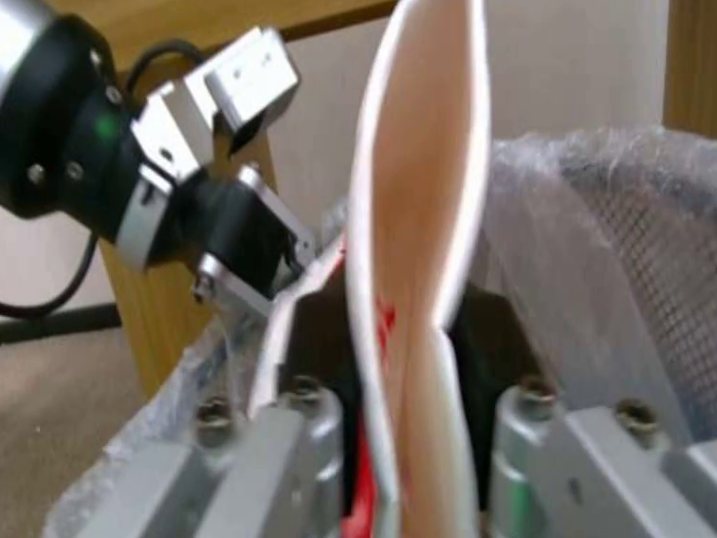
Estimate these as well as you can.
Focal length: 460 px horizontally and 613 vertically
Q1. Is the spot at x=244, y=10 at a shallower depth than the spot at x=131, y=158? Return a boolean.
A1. False

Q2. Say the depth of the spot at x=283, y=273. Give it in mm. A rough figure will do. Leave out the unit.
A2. 182

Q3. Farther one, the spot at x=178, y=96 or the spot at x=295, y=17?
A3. spot at x=295, y=17

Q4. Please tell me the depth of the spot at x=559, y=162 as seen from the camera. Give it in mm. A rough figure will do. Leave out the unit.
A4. 173

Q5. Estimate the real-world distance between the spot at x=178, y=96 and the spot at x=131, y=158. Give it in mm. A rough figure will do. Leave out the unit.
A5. 27

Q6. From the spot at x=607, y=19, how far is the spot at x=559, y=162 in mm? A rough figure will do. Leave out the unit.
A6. 845

